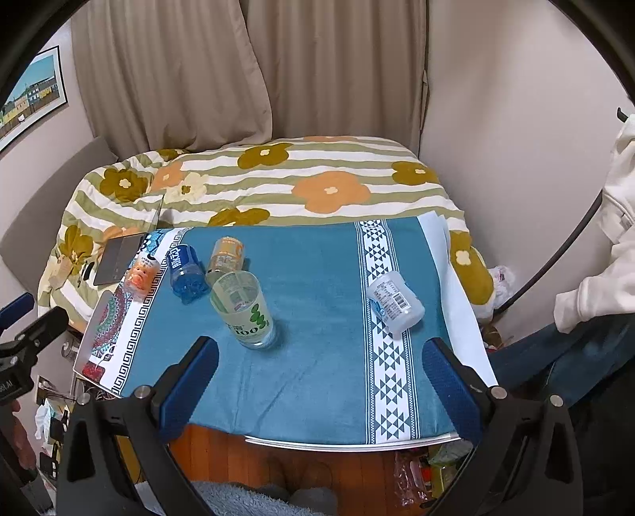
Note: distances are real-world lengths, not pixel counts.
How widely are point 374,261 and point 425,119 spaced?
1.240m

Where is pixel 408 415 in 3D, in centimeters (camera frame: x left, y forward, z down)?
(-11.9, 26.6, 19.1)

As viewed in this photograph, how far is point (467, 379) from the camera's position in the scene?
0.240ft

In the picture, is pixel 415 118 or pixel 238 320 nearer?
pixel 238 320

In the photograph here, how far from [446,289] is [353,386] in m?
0.200

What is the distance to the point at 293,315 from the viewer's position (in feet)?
1.232

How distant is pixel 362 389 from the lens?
0.298 m

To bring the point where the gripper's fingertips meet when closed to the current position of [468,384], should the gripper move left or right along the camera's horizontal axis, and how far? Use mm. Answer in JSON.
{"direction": "right", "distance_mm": 54}

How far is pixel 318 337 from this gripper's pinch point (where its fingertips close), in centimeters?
23.0

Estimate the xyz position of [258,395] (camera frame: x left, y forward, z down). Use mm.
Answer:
(81, 295, 170)

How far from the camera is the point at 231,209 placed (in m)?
0.870

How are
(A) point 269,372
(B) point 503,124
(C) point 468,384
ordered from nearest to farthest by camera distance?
(C) point 468,384 < (A) point 269,372 < (B) point 503,124

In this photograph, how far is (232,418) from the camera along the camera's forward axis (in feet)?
0.889

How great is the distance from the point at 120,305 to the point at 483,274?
894 mm

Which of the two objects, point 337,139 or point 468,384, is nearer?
point 468,384

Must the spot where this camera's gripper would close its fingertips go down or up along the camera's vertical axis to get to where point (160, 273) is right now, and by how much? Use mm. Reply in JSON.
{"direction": "up", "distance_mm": 32}

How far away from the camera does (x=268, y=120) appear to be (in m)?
1.125

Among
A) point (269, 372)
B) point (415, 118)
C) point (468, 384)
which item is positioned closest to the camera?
point (468, 384)

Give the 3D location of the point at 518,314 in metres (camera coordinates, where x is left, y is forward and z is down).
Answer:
(-0.703, 0.634, 0.151)

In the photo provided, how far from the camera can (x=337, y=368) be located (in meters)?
0.319

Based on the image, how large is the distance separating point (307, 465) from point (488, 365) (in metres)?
0.875

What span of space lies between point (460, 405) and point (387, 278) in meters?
0.277

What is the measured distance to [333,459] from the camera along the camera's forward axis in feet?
2.515

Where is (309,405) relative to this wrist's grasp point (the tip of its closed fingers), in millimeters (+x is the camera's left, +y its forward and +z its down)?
(13, 157, 139)

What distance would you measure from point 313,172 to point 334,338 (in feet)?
2.669

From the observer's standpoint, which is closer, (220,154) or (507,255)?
(507,255)

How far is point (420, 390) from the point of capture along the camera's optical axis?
0.287 meters
